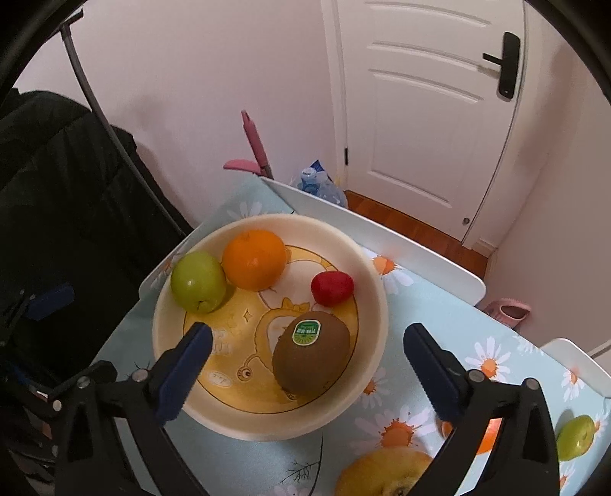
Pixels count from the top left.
Euclidean the fuzzy brown oval kiwi located at (311, 353)–the surface at (383, 336): 5.1 cm.
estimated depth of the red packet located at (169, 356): No red packet in this image.
lens-to-round cream bowl located at (376, 290) distance: 17.1 cm.
